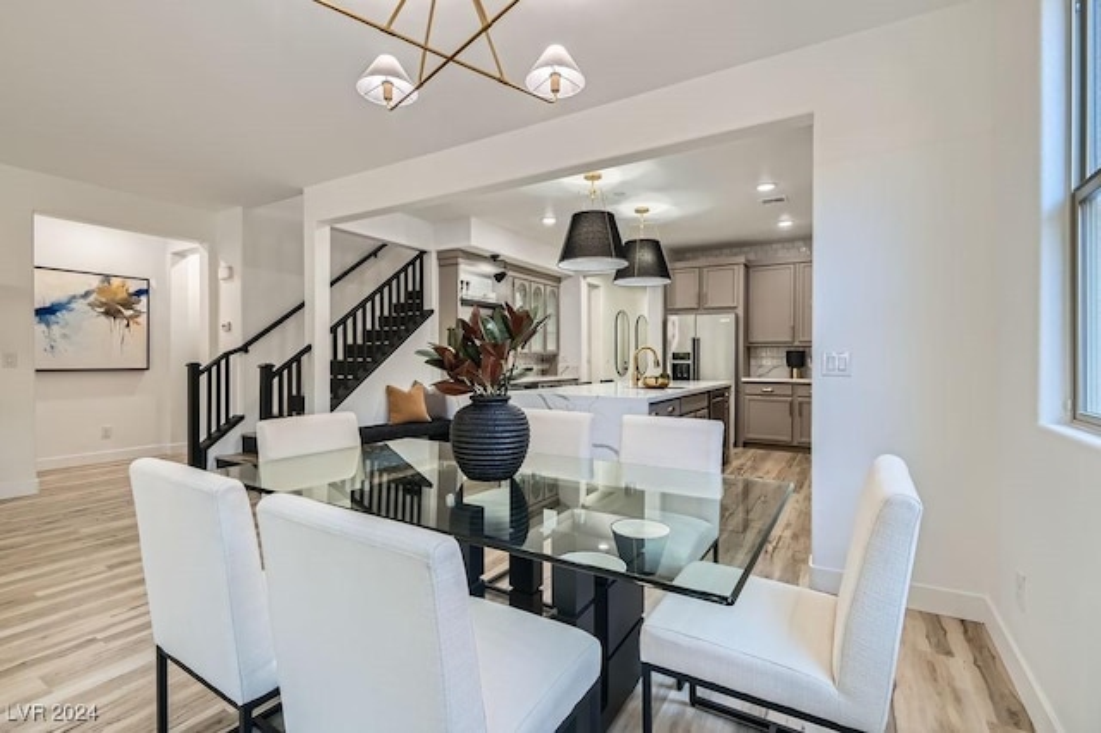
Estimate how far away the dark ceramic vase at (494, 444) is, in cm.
200.4
